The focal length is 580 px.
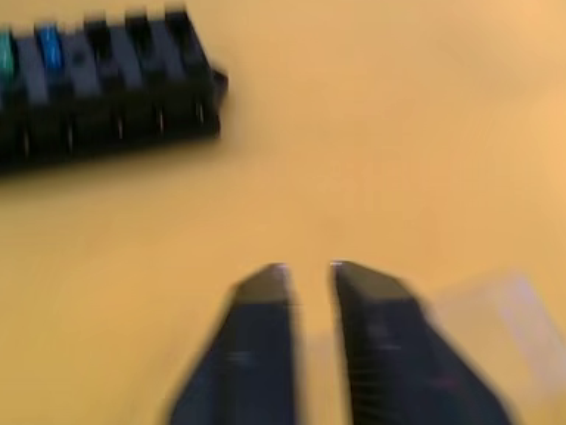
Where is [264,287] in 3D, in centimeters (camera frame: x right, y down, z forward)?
(-0.3, 1.1, 8.7)

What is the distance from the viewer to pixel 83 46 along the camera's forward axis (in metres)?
0.19

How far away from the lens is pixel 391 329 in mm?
75

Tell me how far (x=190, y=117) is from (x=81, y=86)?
0.04 m

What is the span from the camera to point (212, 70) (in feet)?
0.68

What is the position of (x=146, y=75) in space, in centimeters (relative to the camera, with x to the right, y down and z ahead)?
(-4.4, -4.4, 18.6)

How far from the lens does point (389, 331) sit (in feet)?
0.24

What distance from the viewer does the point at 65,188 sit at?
197 mm

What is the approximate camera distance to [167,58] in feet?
0.63

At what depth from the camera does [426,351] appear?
7.2 cm

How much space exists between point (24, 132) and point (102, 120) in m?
0.03

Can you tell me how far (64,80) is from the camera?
17.8cm

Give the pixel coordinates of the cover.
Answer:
(497, 322)
